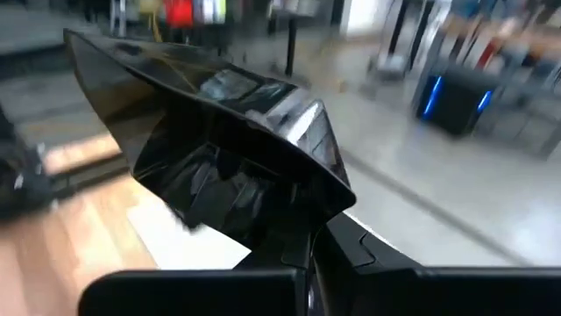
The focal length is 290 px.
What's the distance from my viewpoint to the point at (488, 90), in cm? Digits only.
230.5
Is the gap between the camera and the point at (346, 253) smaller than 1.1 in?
Nope
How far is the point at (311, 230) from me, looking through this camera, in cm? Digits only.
8.1
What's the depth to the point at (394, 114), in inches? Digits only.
113.1
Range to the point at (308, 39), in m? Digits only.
4.692
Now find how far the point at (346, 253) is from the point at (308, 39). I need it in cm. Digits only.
505.5
